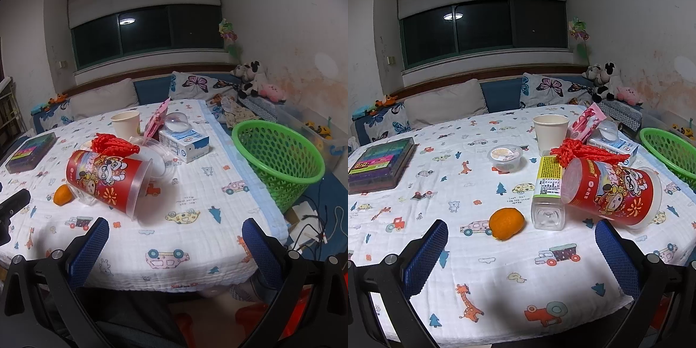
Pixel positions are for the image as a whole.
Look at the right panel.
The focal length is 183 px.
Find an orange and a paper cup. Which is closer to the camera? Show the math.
Orange: pixel (506, 223), depth ≈ 23.1 cm
Paper cup: pixel (550, 134), depth ≈ 35.2 cm
Comparison: 23.1 < 35.2
Closer to the camera: orange
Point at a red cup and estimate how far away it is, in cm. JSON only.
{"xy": [612, 193], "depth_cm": 17.6}
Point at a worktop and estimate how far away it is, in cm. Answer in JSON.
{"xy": [491, 270], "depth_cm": 19.7}
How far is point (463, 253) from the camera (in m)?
0.218
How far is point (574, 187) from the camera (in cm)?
19.0
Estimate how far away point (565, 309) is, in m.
0.151
